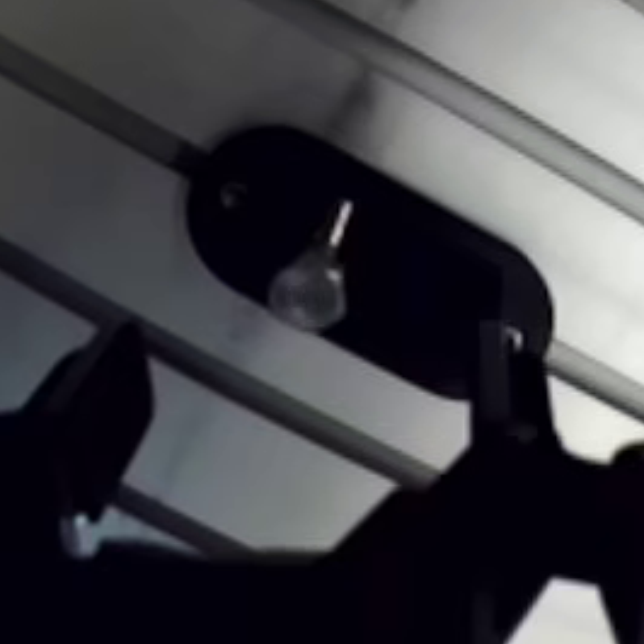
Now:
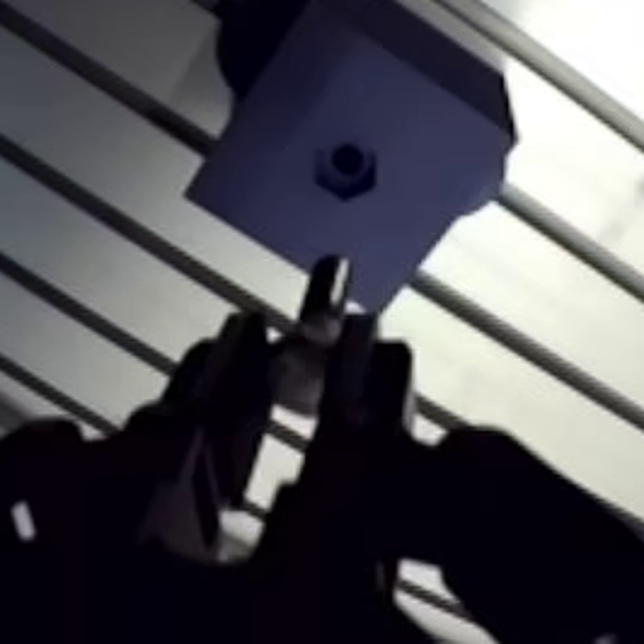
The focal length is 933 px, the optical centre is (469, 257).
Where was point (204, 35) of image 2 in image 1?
out of view
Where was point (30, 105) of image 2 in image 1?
hidden
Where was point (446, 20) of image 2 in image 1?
out of view
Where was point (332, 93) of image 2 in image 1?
out of view
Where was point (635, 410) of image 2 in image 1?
out of view
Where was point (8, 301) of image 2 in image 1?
out of view
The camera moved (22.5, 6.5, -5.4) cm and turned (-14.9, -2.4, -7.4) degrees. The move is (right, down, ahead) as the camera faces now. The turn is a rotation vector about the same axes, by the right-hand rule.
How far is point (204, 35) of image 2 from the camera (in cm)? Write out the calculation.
In image 1: out of view, so can't triangulate
Depth ≈ 32.5 cm
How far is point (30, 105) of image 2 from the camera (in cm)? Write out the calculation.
In image 1: hidden, so can't triangulate
Depth ≈ 33.5 cm
